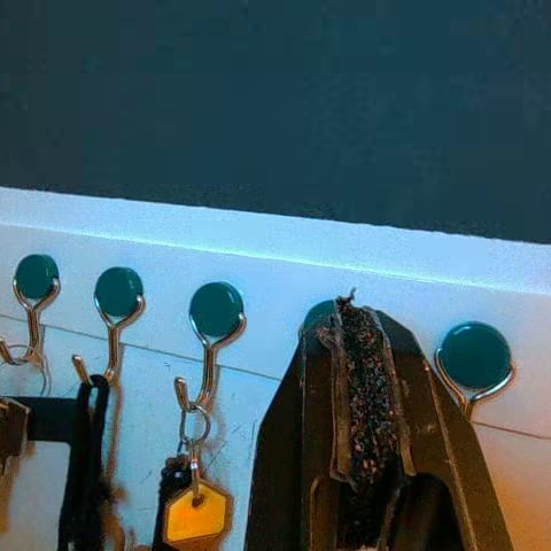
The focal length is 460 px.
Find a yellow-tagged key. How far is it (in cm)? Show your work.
Location: (192, 519)
Edges: (164, 523), (229, 500)
Size in the image = √((229 - 164)² + (523 - 500)²) = 69 px
Real size ≈ 2.2 cm
Depth = focal length · real size / size in the image = 460 · 2.2 / 69 = 14.7 cm
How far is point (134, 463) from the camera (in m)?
0.172
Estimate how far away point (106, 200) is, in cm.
18.5
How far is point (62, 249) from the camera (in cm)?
18.8
